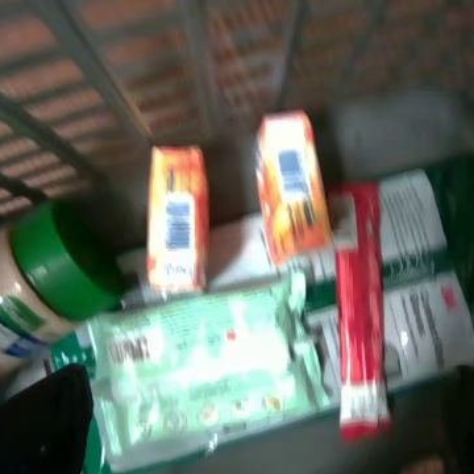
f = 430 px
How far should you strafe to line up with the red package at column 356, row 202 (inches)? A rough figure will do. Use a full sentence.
The lateral move that lines the hand up with the red package at column 356, row 202 is 2 inches right.
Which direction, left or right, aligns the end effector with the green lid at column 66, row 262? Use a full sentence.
The lateral correction needed for the green lid at column 66, row 262 is to the left.
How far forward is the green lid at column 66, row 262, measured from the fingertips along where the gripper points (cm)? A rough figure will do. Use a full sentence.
Looking down the gripper's axis, the fingertips are behind the green lid at column 66, row 262 by 11 centimeters.
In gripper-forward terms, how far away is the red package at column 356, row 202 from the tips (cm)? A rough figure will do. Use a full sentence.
The forward offset of the red package at column 356, row 202 from the gripper's fingertips along the tool axis is 18 centimeters.
